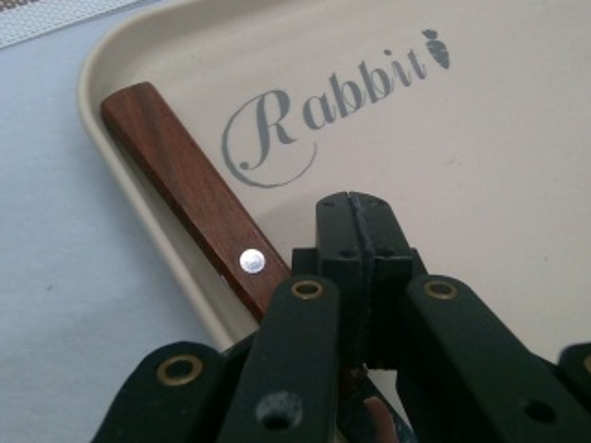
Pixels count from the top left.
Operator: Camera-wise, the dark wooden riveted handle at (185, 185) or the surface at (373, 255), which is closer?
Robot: The surface at (373, 255)
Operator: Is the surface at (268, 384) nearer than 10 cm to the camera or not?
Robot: Yes
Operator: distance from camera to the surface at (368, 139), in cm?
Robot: 13.0 cm
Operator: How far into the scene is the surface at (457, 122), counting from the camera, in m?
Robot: 0.139 m
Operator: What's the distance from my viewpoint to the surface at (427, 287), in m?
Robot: 0.073 m
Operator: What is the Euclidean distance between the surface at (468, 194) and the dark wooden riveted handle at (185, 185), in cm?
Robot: 8.8 cm
